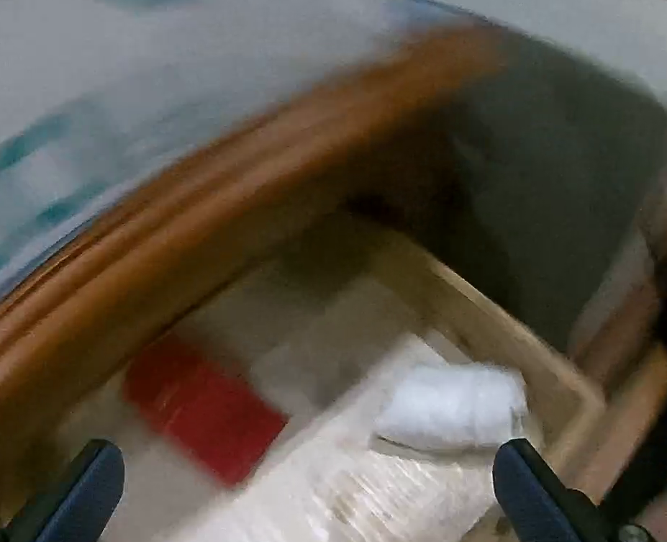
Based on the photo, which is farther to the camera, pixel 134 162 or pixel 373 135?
pixel 373 135

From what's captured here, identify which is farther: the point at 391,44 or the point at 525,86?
the point at 525,86

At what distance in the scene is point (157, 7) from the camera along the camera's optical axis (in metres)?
0.11

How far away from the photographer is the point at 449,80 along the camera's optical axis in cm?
19.9

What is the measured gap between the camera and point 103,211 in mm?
136

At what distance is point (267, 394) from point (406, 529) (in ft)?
0.47

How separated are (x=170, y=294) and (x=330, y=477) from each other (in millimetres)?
174

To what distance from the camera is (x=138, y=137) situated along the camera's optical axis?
5.15 inches

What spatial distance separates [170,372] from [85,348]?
14.9 centimetres

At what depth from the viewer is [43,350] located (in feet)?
0.41

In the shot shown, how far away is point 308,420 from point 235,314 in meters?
0.11

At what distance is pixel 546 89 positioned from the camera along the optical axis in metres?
0.28

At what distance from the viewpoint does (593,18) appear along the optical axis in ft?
0.95

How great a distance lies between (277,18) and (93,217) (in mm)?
93

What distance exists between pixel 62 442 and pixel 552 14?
1.783 feet

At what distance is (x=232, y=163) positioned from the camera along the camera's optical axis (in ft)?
0.50

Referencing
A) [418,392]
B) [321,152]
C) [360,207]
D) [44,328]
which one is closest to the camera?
[44,328]

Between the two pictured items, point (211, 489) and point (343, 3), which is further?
point (211, 489)

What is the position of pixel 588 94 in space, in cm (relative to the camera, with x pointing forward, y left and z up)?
(25.6, -17.8, 12.6)

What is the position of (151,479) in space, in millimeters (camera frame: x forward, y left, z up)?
(286, 136, -154)

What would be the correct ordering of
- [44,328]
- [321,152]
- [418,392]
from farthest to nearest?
[418,392] → [321,152] → [44,328]

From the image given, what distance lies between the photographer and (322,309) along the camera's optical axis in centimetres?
36.1

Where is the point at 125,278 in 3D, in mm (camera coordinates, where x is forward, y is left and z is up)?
(139, 70, -2)
